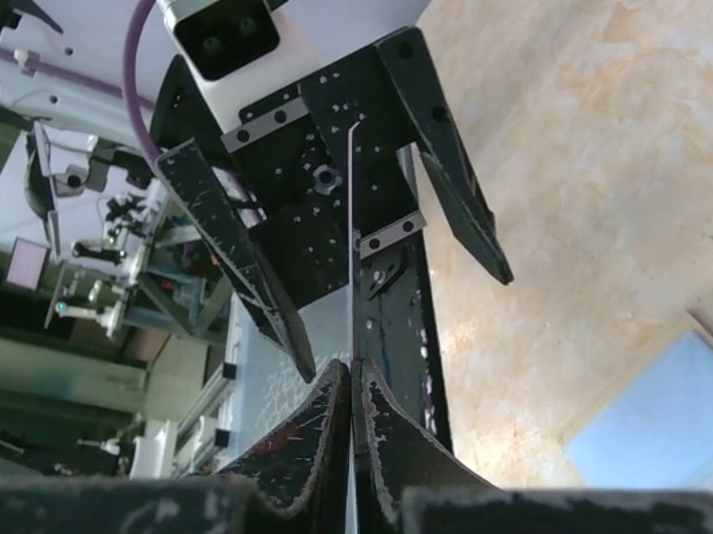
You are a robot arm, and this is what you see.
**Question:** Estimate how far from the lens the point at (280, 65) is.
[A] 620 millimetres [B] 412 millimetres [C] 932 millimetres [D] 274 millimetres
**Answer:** D

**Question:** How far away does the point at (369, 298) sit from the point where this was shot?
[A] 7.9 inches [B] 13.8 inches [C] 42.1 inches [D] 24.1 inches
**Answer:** D

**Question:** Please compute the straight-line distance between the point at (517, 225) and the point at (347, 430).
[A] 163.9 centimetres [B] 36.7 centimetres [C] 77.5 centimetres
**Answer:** B

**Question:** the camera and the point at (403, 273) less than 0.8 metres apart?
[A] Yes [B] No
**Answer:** A

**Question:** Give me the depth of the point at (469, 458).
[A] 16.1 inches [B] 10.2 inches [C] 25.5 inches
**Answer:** A

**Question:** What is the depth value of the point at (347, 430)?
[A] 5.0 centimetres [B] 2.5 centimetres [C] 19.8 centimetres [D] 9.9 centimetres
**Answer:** D

